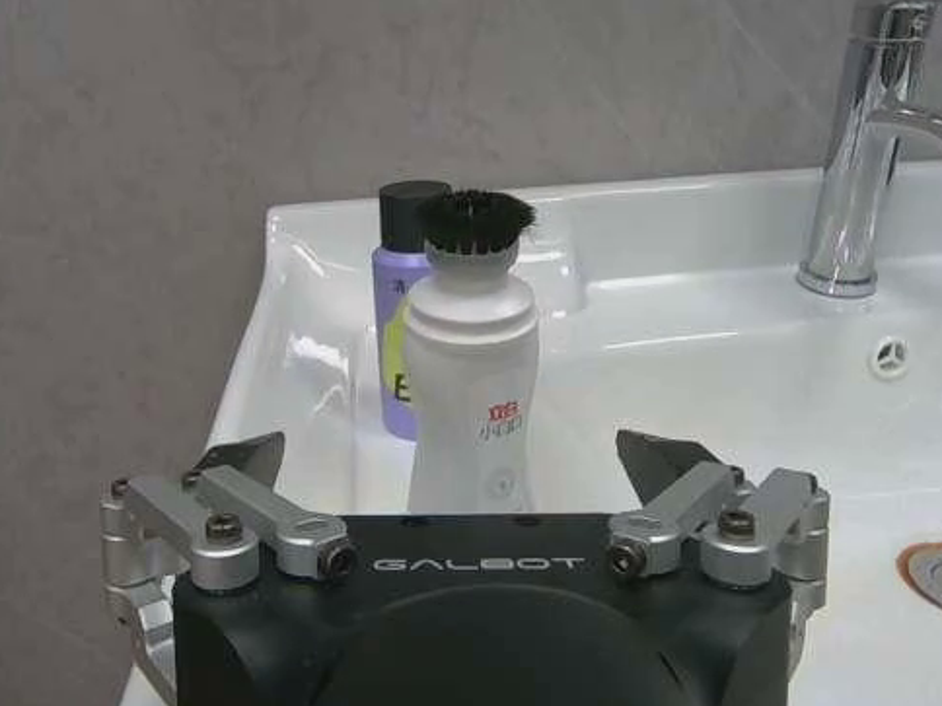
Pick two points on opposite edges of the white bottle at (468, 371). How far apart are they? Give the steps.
Real size ≈ 3.8 cm
Edge pixels: (407, 371), (536, 371)
Apparent size = 536 - 407 = 129 px
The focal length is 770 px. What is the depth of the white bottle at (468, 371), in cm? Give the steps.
Distance from the camera = focal length · real size / apparent size = 770 · 3.8 / 129 = 22.7 cm
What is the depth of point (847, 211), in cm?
50.6
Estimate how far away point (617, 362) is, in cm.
47.4
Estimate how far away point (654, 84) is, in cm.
54.7
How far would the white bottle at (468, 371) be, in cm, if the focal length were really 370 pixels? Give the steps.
Distance from the camera = focal length · real size / apparent size = 370 · 3.8 / 129 = 10.9 cm
